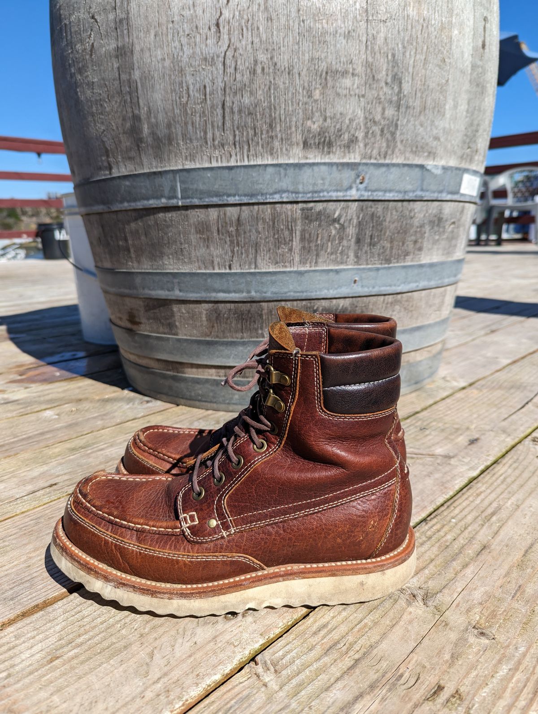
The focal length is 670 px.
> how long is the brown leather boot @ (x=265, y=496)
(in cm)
Around 31.4 centimeters.
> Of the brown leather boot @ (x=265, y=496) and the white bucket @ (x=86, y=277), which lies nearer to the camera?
The brown leather boot.
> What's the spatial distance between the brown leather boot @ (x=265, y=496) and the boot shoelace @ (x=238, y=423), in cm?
Around 7.6 centimeters.
